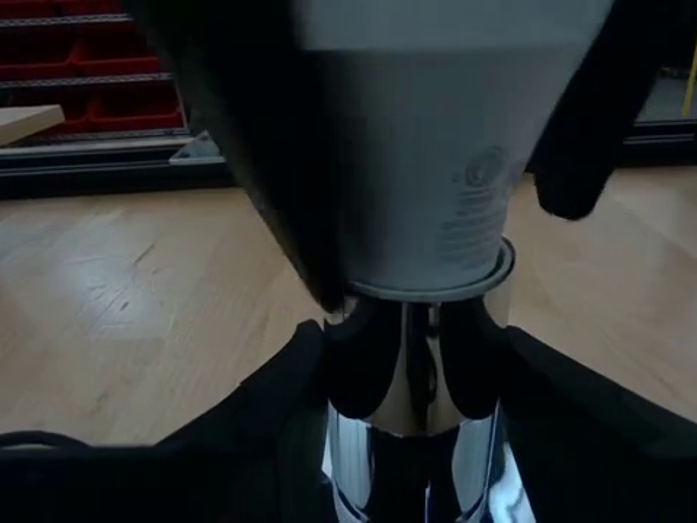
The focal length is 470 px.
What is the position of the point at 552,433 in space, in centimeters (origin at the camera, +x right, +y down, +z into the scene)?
(3.3, 2.8, 7.4)

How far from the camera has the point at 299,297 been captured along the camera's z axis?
22.7 cm

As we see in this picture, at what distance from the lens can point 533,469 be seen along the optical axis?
0.267 feet

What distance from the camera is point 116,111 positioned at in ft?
8.743

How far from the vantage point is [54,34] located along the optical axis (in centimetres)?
254.4

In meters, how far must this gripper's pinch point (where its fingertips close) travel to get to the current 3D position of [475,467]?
0.028

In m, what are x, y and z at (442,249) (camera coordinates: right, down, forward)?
(0.015, -0.002, 0.073)

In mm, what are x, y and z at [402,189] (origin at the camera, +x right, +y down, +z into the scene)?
(8, -10, 66)

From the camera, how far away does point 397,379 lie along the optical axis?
0.086 meters

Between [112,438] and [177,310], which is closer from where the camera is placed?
[112,438]

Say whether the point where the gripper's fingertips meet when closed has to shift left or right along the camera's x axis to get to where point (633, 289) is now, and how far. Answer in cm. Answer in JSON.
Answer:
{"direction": "right", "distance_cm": 12.2}

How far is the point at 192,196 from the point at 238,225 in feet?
0.241

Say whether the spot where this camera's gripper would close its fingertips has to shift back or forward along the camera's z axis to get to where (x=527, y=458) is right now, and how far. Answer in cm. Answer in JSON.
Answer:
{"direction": "back", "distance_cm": 2.5}

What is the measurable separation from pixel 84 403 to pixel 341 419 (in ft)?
0.404

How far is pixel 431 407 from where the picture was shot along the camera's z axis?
8.7 centimetres

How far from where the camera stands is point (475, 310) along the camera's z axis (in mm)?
80

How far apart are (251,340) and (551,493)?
0.144 metres

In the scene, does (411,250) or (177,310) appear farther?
(177,310)

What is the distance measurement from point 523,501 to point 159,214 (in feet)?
0.953

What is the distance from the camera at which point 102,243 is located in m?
0.298

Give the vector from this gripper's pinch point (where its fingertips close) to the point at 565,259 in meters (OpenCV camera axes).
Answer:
(0.102, -0.021, 0.139)

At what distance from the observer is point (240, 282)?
0.792 feet

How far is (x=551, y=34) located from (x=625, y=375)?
0.512 feet

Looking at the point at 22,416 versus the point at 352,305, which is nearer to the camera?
the point at 352,305

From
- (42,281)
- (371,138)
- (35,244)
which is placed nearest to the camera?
(371,138)

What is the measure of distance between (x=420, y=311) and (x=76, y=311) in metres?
0.208

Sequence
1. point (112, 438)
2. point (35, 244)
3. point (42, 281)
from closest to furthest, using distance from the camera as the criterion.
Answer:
point (112, 438), point (42, 281), point (35, 244)
